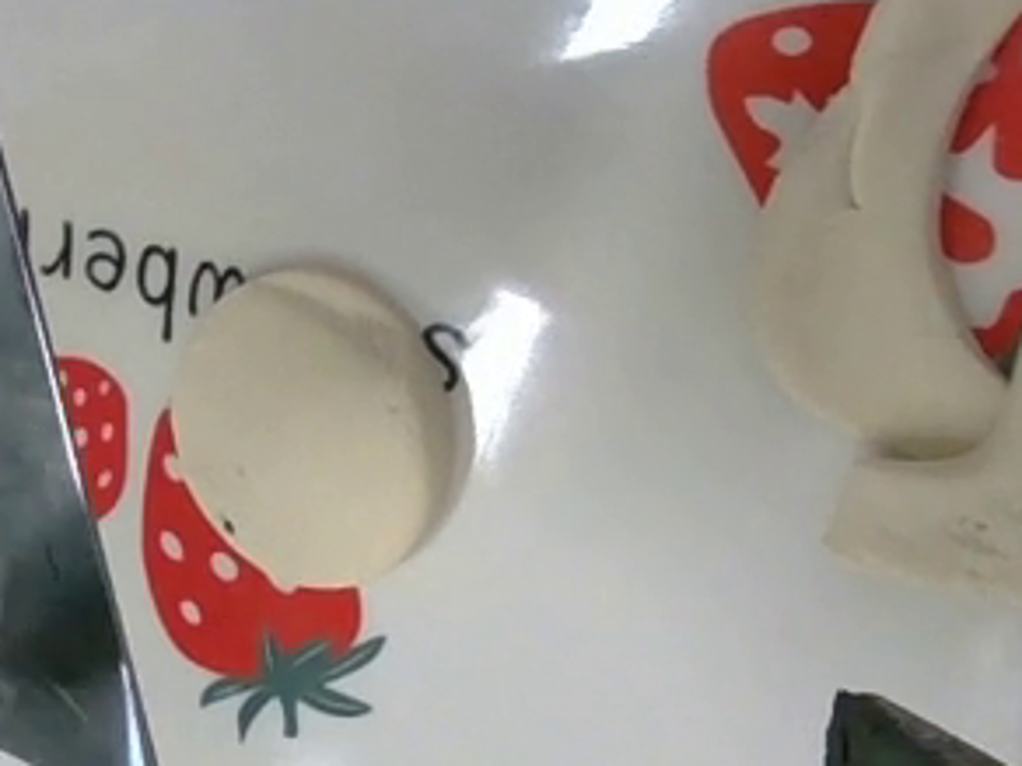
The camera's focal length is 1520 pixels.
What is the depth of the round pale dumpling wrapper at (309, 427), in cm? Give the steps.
Actual size ≈ 5.4 cm
Edges: (248, 281), (372, 578)
Size in pixels = sqrt((372 - 248)^2 + (578 - 281)^2) = 322 px
Depth = focal length * actual size / size in pixels = 1520 * 5.4 / 322 = 25.5 cm
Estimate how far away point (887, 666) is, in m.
0.223
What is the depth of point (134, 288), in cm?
26.7
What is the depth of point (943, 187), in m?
0.198
